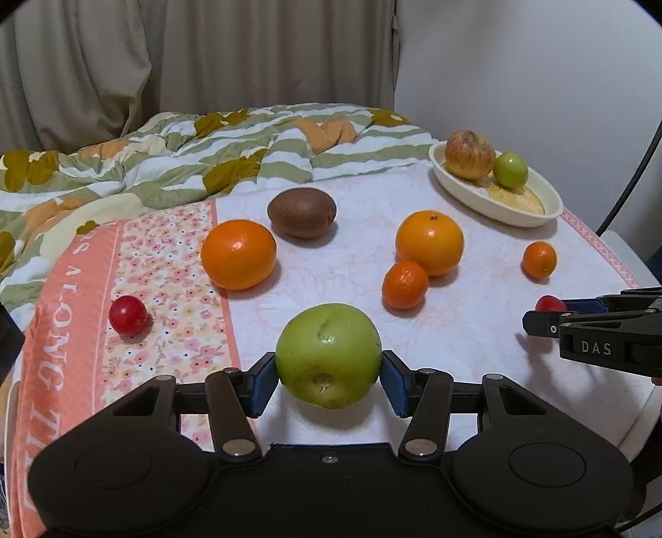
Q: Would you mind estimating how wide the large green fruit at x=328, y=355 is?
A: I'd put it at 4.7 cm.
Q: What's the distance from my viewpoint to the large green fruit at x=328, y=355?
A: Its depth is about 12.5 cm.
